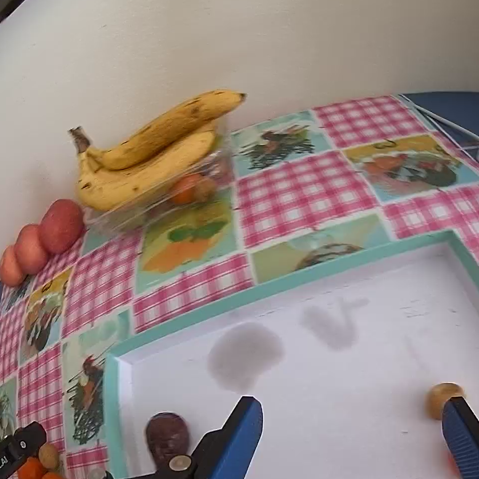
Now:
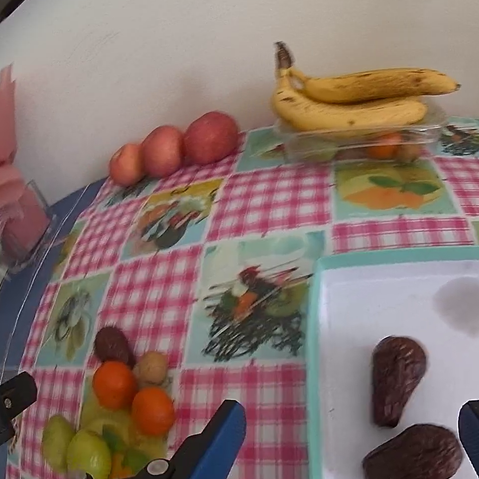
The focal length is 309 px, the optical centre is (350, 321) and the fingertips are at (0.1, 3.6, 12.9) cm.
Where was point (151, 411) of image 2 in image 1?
out of view
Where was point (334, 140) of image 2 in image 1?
[138, 205]
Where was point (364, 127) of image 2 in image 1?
[148, 188]
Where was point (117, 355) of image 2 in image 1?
[28, 451]
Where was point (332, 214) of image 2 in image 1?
[133, 289]
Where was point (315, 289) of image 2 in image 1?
[108, 380]
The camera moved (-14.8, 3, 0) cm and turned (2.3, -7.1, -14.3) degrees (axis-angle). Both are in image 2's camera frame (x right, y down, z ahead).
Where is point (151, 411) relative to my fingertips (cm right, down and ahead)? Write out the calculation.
Match in image 1: out of view, so can't triangulate
Estimated depth: about 16.9 cm
Right of the camera: about -13.3 cm
Down from the camera: about 6.0 cm
From the fingertips = (right, down, depth) - fingertips = (-13.3, 6.0, 16.9) - (0.1, 3.6, 12.9) = (-13.4, 2.4, 4.0) cm
If I closed now, would that point be between the fingertips? no
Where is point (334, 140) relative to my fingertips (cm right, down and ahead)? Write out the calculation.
Match in image 1: (138, 205)
Lens distortion: too large to triangulate
Estimated depth: about 27.5 cm
Right of the camera: about -1.6 cm
Down from the camera: about -18.4 cm
From the fingertips = (right, down, depth) - fingertips = (-1.6, -18.4, 27.5) - (0.1, 3.6, 12.9) = (-1.7, -22.0, 14.6) cm
If I closed now, would that point be between the fingertips? no
